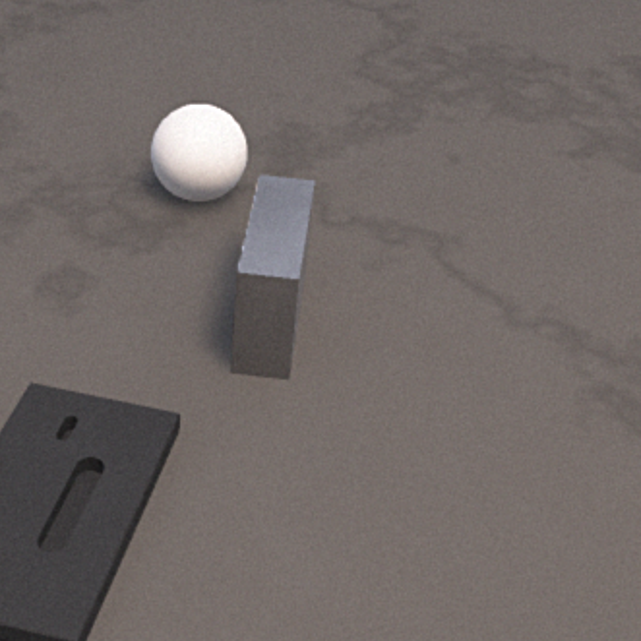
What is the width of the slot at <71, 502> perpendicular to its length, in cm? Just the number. 1
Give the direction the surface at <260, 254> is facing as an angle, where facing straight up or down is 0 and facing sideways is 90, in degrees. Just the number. 0
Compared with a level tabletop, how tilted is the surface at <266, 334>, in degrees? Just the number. 90
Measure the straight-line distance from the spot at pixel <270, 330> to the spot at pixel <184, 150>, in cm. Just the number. 11
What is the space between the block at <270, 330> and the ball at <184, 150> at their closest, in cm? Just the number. 4
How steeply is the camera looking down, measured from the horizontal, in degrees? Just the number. 36
